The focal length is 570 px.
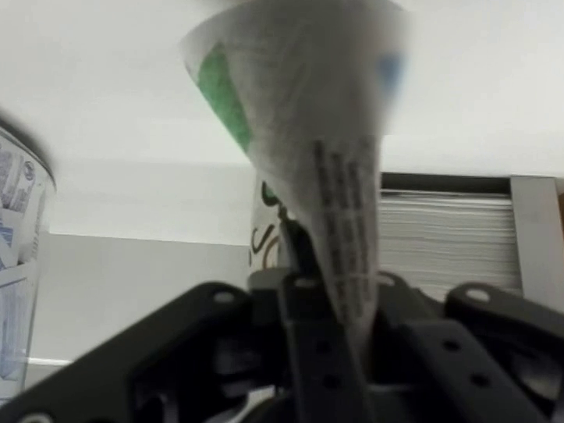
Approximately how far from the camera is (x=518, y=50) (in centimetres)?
20.3

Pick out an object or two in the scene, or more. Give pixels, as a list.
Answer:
- cup [309,76]

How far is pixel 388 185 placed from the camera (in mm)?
310

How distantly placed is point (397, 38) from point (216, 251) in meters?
0.292

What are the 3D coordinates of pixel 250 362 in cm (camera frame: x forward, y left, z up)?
(12.5, 0.7, -3.3)

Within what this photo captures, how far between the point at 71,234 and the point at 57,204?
0.076 meters

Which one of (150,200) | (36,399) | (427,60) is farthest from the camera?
(150,200)

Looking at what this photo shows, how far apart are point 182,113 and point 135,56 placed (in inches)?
1.81

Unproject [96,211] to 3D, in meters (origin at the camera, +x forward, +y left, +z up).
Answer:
(0.385, 0.129, 0.000)

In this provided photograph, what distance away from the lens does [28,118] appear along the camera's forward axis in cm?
25.3

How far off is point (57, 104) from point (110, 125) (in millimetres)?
28

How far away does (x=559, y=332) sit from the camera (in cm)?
11.6

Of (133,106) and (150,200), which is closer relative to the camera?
(133,106)

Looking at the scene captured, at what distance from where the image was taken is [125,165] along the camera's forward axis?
30.5 centimetres

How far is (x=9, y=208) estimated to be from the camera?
0.812 ft

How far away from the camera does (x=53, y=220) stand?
40.8 centimetres

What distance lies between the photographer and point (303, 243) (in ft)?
0.496

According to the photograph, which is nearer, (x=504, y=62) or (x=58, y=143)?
(x=504, y=62)
